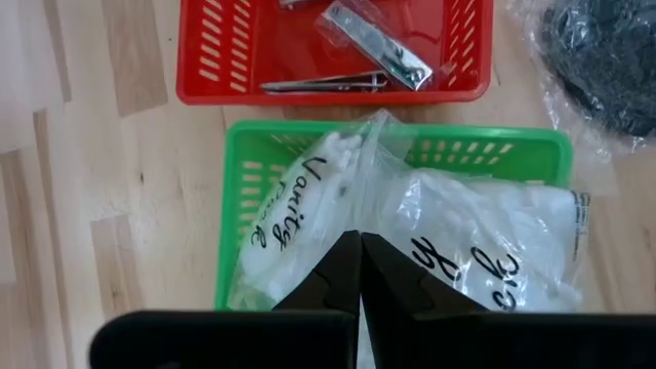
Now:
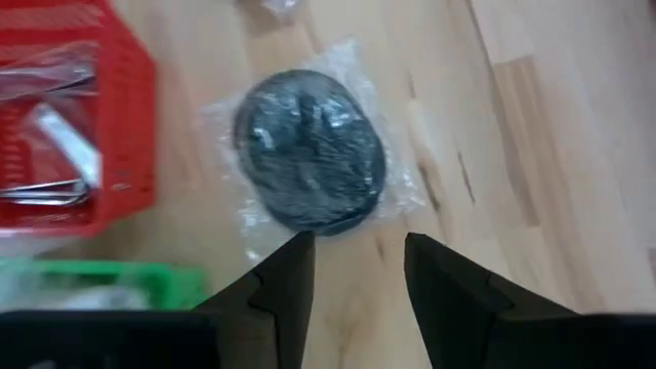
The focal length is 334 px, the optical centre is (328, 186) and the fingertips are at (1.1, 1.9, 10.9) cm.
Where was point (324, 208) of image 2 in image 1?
out of view
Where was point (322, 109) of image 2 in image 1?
out of view
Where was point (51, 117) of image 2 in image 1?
[348, 17]
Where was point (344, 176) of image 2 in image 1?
out of view
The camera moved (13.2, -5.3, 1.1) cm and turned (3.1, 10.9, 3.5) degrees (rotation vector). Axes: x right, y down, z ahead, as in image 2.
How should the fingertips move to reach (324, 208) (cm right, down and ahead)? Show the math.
Match in image 1: out of view, so can't triangulate
Depth by eye ≈ 18.0 cm
Right of the camera = (x - centre x) · depth / focal length = (324 - 328) · 18.0 / 334 = -0.2 cm
Down from the camera = (y - centre y) · depth / focal length = (208 - 186) · 18.0 / 334 = 1.2 cm
Offset = (right, down, depth) - fingertips = (-0.2, 1.2, 18.0) - (1.1, 1.9, 10.9) = (-1.3, -0.7, 7.1) cm
Between the fingers? no
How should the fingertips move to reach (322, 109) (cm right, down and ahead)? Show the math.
Match in image 1: out of view, so can't triangulate
Depth by eye ≈ 18.4 cm
Right of the camera = (x - centre x) · depth / focal length = (322 - 328) · 18.4 / 334 = -0.3 cm
Down from the camera = (y - centre y) · depth / focal length = (109 - 186) · 18.4 / 334 = -4.2 cm
Offset = (right, down, depth) - fingertips = (-0.3, -4.2, 18.4) - (1.1, 1.9, 10.9) = (-1.4, -6.1, 7.5) cm
Between the fingers? no
